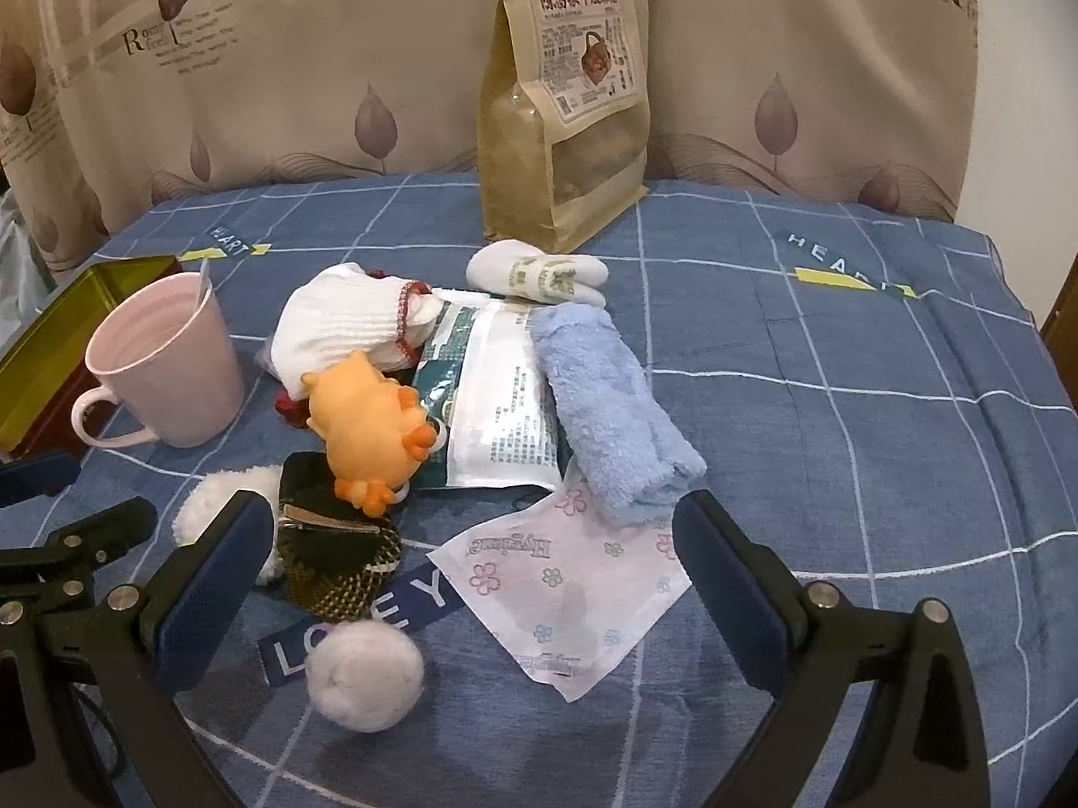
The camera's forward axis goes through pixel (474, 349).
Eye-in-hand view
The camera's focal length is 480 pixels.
Tell me the coordinates of the white pom-pom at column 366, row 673 in the camera's frame of reference, where the axes are x right, y up, z backward, in cm.
=> (-3.7, -11.0, -13.4)
Measured from the camera, what are the coordinates of the white knitted sock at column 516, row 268 along x right, y up, z backward? Please use cm.
=> (2.4, 4.9, -26.8)
Find the orange plush toy in the camera frame (x right, y up, z backward) and report its coordinates in cm.
=> (-4.0, -3.0, -18.8)
